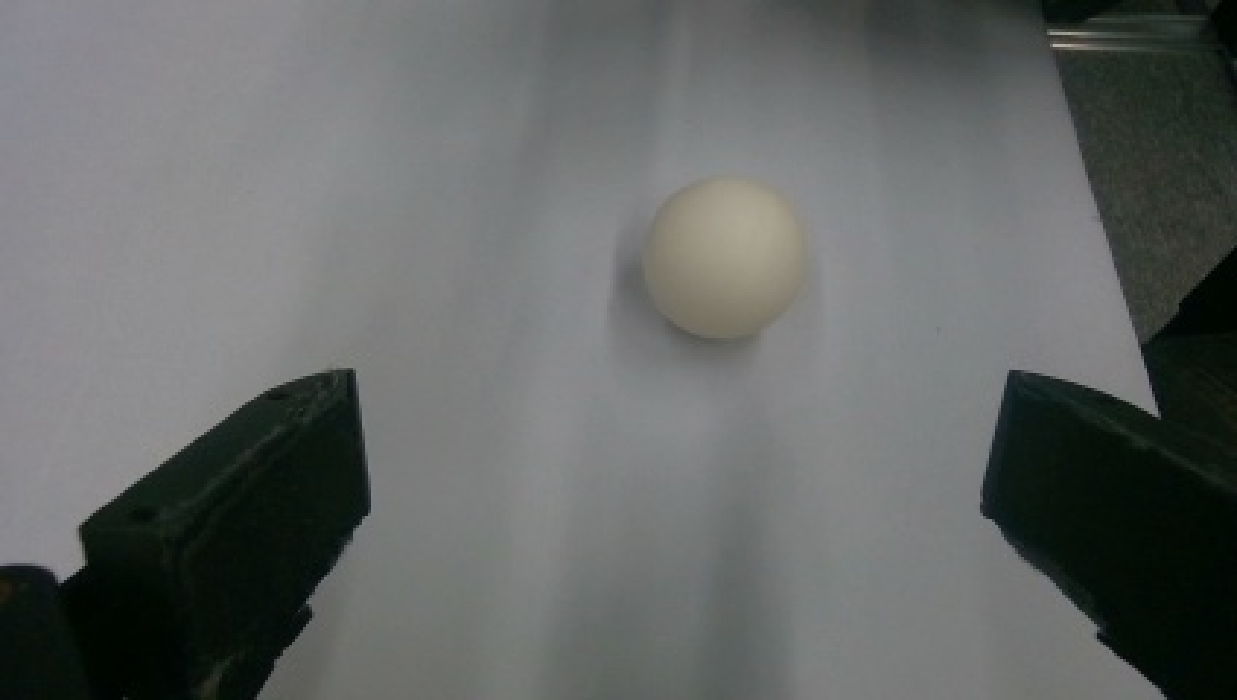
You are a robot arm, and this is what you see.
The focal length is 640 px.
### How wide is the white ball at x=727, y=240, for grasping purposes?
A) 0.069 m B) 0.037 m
B

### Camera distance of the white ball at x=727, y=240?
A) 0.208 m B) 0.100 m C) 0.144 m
C

